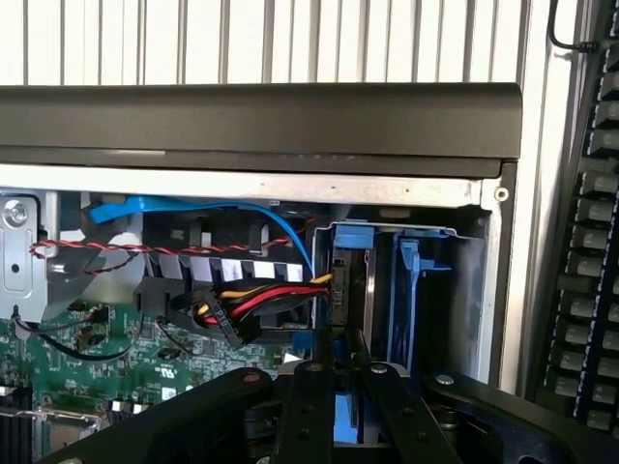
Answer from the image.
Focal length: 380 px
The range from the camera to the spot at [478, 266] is 16 cm.
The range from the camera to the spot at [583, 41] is 28 cm.
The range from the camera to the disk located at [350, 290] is 17 cm.
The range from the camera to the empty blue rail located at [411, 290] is 18 cm.
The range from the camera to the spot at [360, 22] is 31 cm.
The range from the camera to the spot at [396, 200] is 14 cm.
